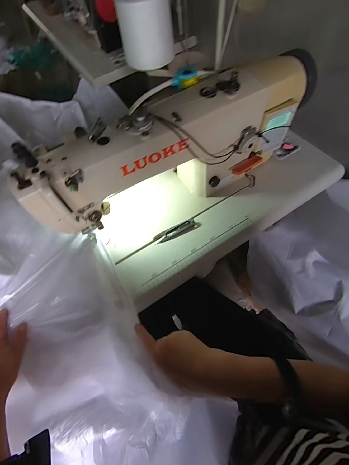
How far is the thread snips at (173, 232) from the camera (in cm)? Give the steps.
Endpoints: (153, 242), (196, 221)
True size ≈ 10.8 cm
Size in the image = sqrt((196 - 153)^2 + (242 - 221)^2) = 48 px
Focal length ≈ 210 px
Distance from the camera = focal length * true size / size in the image = 210 * 10.8 / 48 = 47.2 cm
